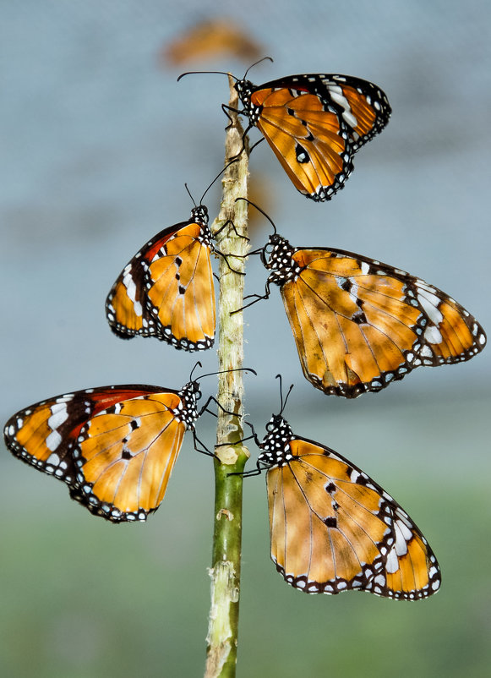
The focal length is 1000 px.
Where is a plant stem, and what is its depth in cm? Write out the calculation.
Pixel: (226, 420)
Edges: (222, 674), (231, 78)
Apparent size = √((231 − 222)² + (674 − 78)²) = 596 px
Real size ≈ 9.7 cm
Depth = focal length × real size / apparent size = 1000 × 9.7 / 596 = 16.3 cm
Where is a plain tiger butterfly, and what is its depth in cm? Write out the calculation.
Pixel: (364, 318)
Edges: (251, 254), (471, 357)
Apparent size = √((471 − 251)² + (357 − 254)²) = 243 px
Real size ≈ 4.3 cm
Depth = focal length × real size / apparent size = 1000 × 4.3 / 243 = 17.7 cm
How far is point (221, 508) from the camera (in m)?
0.162
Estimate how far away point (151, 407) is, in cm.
18.7
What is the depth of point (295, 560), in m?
0.182
